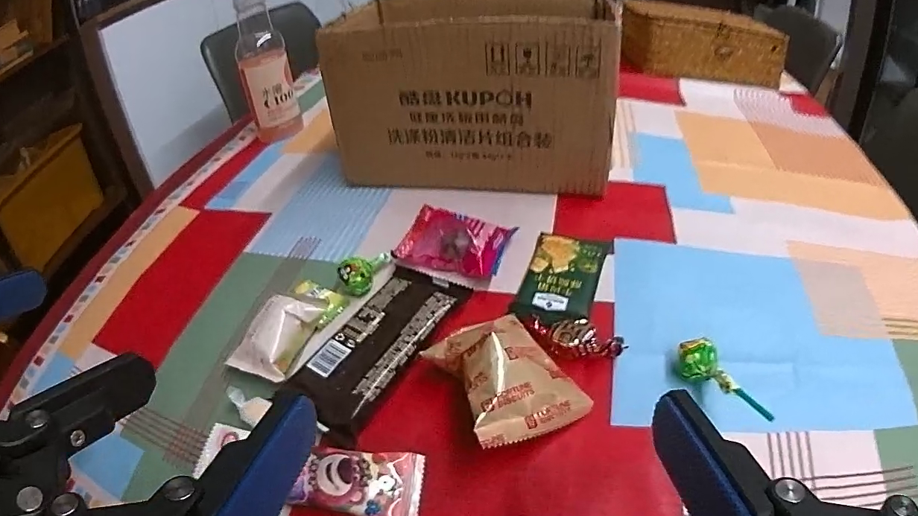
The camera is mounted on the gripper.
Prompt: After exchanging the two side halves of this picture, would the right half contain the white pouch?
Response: Yes.

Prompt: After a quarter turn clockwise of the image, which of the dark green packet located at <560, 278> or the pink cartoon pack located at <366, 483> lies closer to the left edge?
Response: The pink cartoon pack.

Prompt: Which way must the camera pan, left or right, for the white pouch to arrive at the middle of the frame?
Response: Left.

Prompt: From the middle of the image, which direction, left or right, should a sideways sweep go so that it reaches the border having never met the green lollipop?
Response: Left.

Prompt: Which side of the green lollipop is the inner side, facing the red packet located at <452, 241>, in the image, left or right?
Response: Left.

